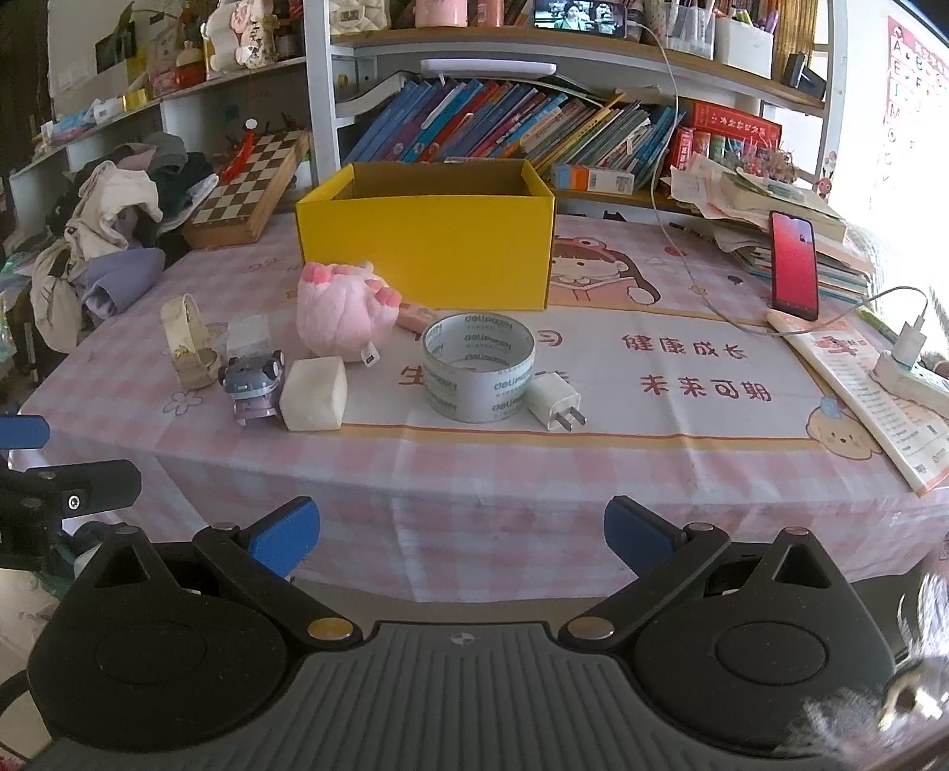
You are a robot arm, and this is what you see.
how far away is the tape roll @ x=478, y=374 from the camera in this shot
Answer: The tape roll @ x=478, y=374 sits about 285 mm away.
Would a ruler show the tape roll @ x=478, y=374 as wider than 100 mm? (yes/no)
Answer: No
Which has the larger distance to the camera, the pink plush @ x=341, y=312 or the grey toy car @ x=252, y=380?
Answer: The pink plush is deeper.
Identify whichever of the cream watch @ x=187, y=347 and the open yellow box @ x=427, y=249 lies farther from the camera.
Answer: The open yellow box is the more distant one.
Compute the norm of the vector from the grey toy car @ x=252, y=380 to the cream watch @ x=187, y=347.
Answer: Around 86 mm, point to point.
In this picture, how far from the camera is the white charger @ x=551, y=398?
Answer: The white charger @ x=551, y=398 sits about 296 mm away.
If you stretched a string from the tape roll @ x=478, y=374 straight to the pink plush @ x=341, y=312, how long would it be?
Answer: About 119 mm apart.
